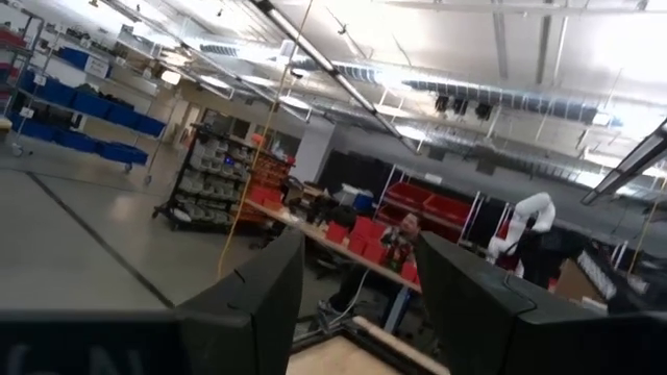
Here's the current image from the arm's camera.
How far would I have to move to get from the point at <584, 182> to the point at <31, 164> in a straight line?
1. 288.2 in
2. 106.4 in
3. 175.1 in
1
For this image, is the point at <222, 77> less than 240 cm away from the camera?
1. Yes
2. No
2
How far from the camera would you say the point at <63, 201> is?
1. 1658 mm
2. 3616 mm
2
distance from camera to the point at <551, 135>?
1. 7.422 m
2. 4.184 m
2
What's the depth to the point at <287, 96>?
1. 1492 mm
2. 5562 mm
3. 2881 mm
2
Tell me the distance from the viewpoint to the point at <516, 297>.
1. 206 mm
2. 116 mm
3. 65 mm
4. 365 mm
3
